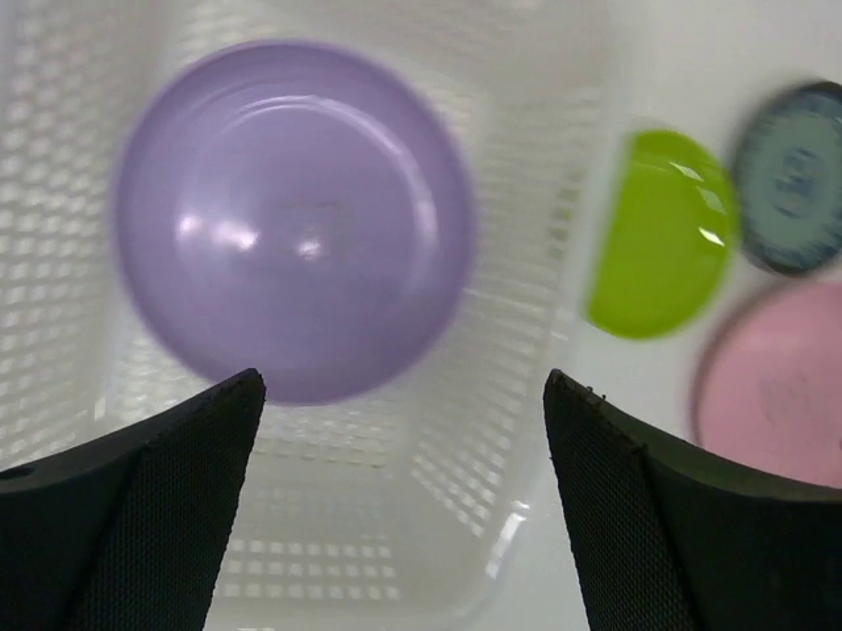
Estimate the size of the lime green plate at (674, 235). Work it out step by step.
Physical span ≈ 14.2 cm
Edges: (646, 337), (698, 144)
Span in the image = sqrt((698 - 646)^2 + (337 - 144)^2) = 200 px
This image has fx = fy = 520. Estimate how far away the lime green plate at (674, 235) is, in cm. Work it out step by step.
Distance from the camera = focal length * physical span / span in the image = 520 * 14.2 / 200 = 36.9 cm
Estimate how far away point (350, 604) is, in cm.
26.0
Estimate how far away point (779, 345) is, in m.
0.435
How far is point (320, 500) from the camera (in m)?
0.321
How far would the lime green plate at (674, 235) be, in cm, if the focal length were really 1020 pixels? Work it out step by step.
Distance from the camera = focal length * physical span / span in the image = 1020 * 14.2 / 200 = 72.4 cm
